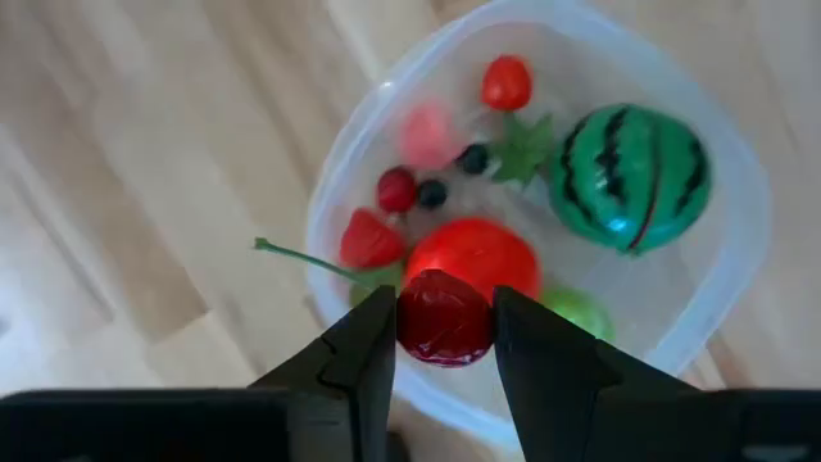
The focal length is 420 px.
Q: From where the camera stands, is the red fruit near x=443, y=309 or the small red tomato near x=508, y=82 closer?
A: red fruit
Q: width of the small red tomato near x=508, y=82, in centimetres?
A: 2.3
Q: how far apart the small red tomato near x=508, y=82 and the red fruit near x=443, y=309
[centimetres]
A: 13.1
